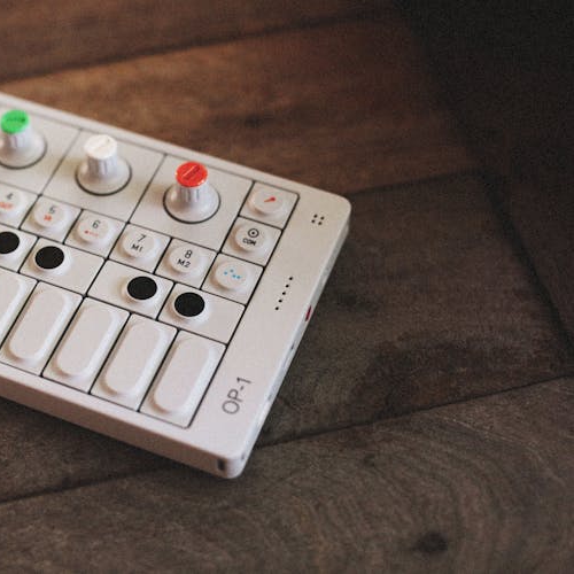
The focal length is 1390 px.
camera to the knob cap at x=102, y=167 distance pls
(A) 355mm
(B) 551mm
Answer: (A) 355mm
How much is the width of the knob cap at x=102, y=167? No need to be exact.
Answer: 13mm
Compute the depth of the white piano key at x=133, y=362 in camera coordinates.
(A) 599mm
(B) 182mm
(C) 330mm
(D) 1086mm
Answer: (C) 330mm
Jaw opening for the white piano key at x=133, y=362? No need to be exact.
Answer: 11mm
